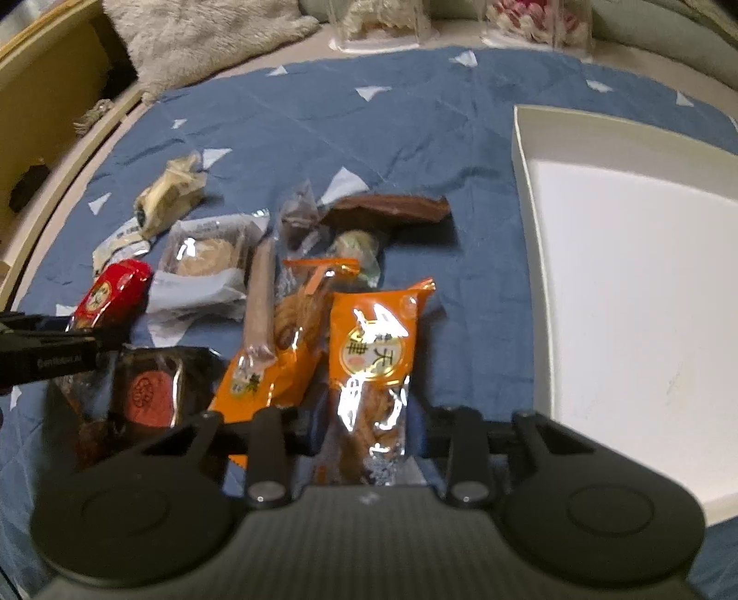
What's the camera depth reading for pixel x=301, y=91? Close to 13.8 inches.
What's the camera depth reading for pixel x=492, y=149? Close to 9.7 inches.
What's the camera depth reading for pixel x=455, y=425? Close to 3.4 inches.
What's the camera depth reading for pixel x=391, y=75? Close to 13.2 inches.
